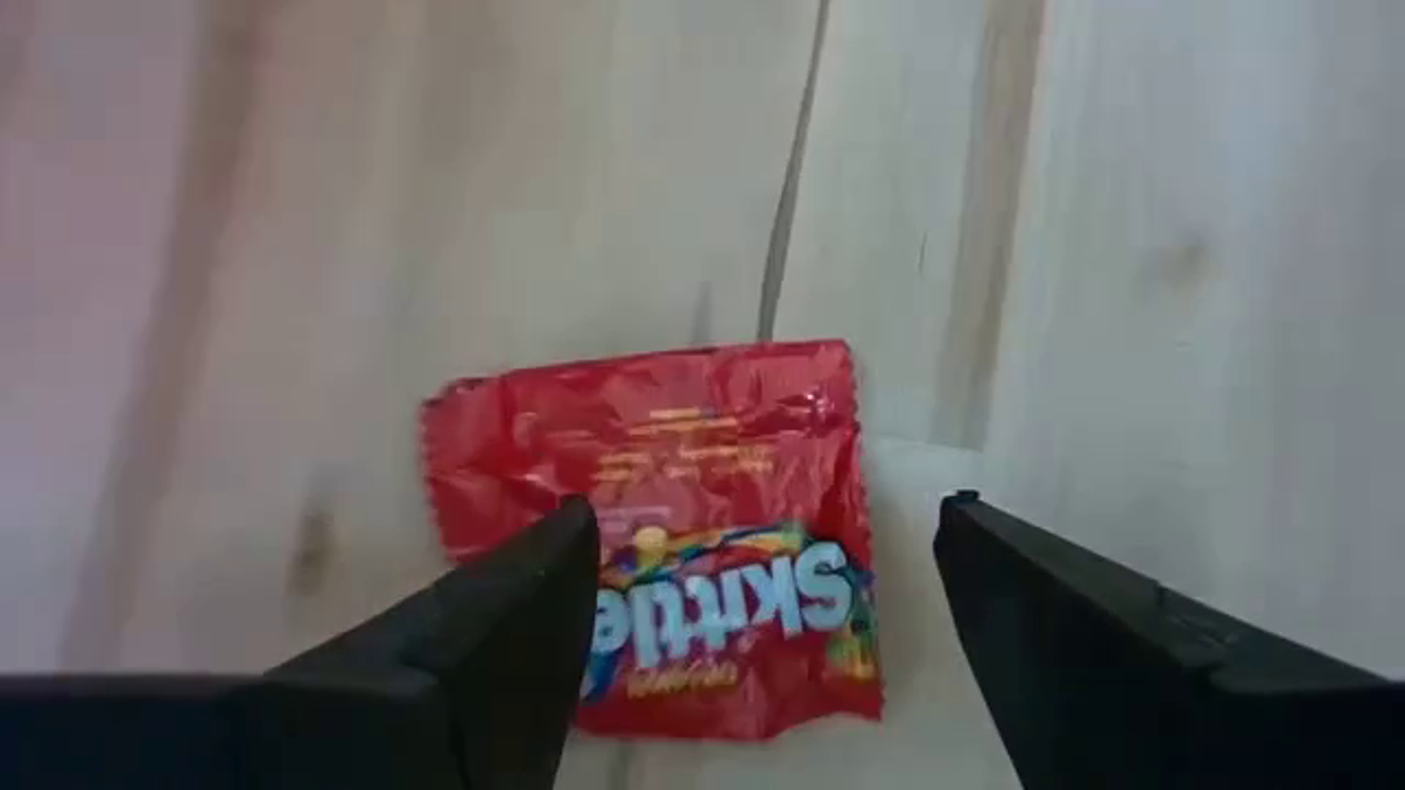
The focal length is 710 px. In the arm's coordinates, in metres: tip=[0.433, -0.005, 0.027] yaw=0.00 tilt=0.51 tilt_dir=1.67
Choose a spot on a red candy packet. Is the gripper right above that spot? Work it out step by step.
Red candy packet: pixel (699, 437)
Going straight down, the gripper lands at: (771, 524)
Error right in the picture: about -0.013 m
Error up in the picture: about 0.016 m
Picture right, in the arm's axes = (cos(yaw), sin(yaw)) = (cos(0.00), sin(0.00)) = (1.000, 0.000)
Picture up, in the arm's axes = (-sin(yaw), cos(yaw)) = (0.000, 1.000)
Move = error right * picture right + error up * picture up = -0.013 * (1.000, 0.000) + 0.016 * (0.000, 1.000) = (-0.013, 0.016) m
Goal = tip + move = (0.433, -0.005) + (-0.013, 0.016) = (0.420, 0.011) m
Length of the move = sqrt((-0.013)^2 + 0.016^2) = 0.021 m
Lined up (within 0.02 m)? 0.021 >= 0.02, so no
